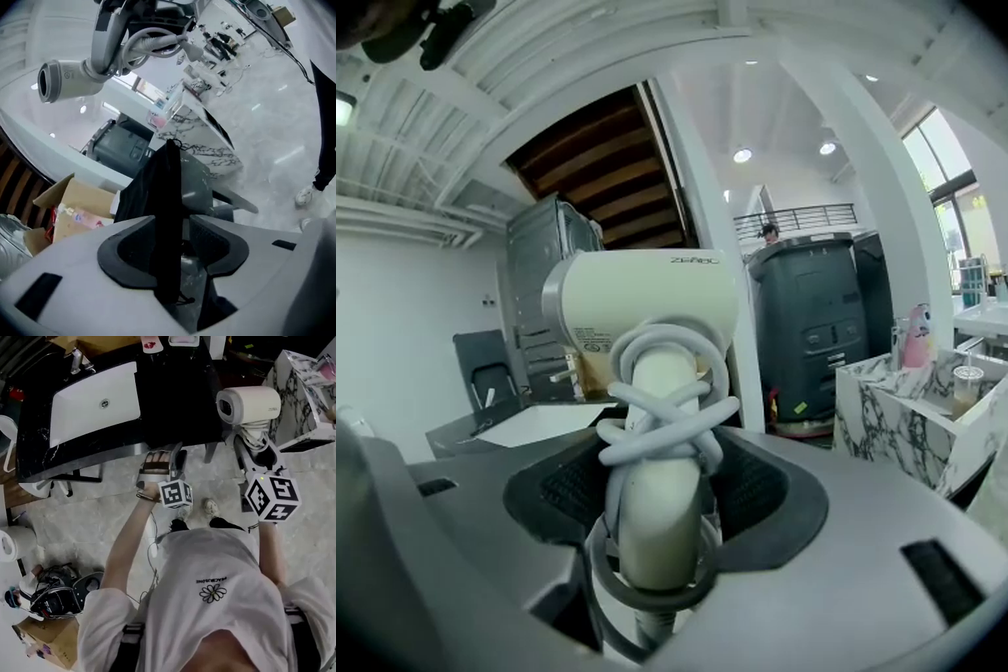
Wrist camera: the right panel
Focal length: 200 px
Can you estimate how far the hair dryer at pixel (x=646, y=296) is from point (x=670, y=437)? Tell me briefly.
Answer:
Straight line: 6.4 centimeters.
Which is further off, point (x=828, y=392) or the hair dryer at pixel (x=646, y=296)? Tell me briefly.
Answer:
I think point (x=828, y=392).
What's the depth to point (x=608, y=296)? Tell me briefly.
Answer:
Close to 9.6 centimeters.
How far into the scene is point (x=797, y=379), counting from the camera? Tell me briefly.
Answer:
It's roughly 86.7 centimeters from the lens.
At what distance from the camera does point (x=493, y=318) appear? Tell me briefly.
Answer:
The camera is 203.2 centimeters from point (x=493, y=318).
